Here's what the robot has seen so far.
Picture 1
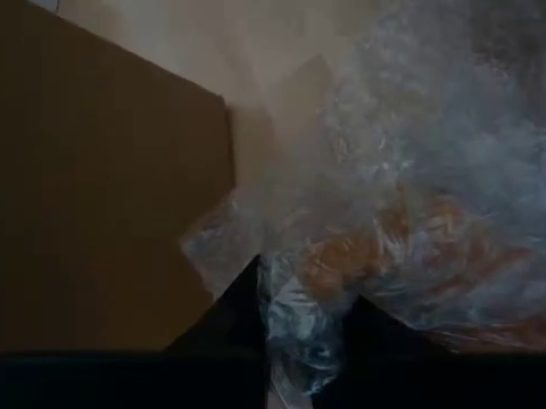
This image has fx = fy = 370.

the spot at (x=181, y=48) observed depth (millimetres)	262
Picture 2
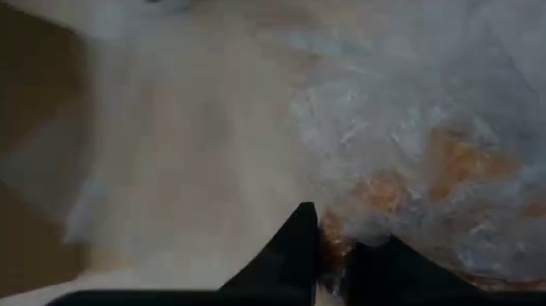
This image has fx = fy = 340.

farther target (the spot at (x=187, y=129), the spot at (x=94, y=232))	spot at (x=94, y=232)
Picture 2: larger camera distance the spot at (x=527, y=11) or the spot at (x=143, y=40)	spot at (x=143, y=40)
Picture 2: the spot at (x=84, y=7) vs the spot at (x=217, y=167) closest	spot at (x=217, y=167)
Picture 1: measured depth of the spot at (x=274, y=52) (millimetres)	227
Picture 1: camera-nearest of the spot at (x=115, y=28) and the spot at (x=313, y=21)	spot at (x=313, y=21)
